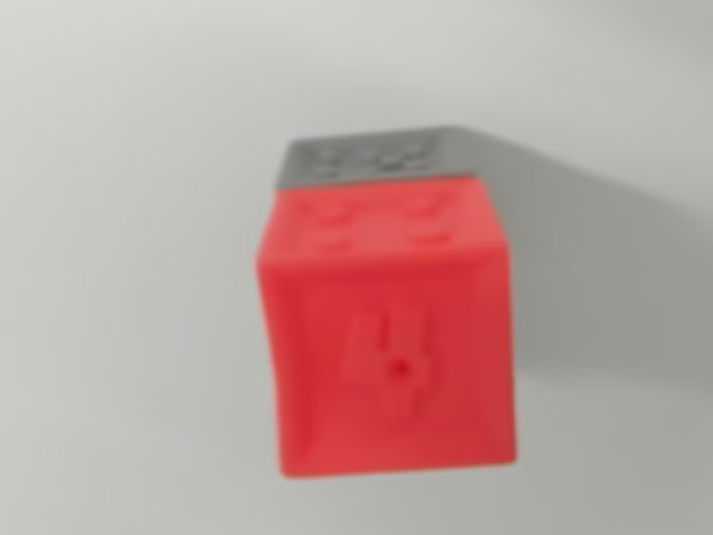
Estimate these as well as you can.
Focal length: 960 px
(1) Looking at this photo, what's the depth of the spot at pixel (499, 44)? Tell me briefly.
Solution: Looking through the camera, the spot at pixel (499, 44) is about 0.291m away.
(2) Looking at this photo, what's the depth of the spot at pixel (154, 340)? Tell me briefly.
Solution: Looking through the camera, the spot at pixel (154, 340) is about 0.325m away.
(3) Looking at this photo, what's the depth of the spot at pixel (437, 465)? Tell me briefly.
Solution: Looking through the camera, the spot at pixel (437, 465) is about 0.215m away.
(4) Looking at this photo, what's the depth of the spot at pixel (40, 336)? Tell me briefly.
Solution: Looking through the camera, the spot at pixel (40, 336) is about 0.325m away.
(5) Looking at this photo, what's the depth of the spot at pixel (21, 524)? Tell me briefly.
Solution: Looking through the camera, the spot at pixel (21, 524) is about 0.349m away.
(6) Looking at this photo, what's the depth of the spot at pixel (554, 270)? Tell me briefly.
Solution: Looking through the camera, the spot at pixel (554, 270) is about 0.315m away.
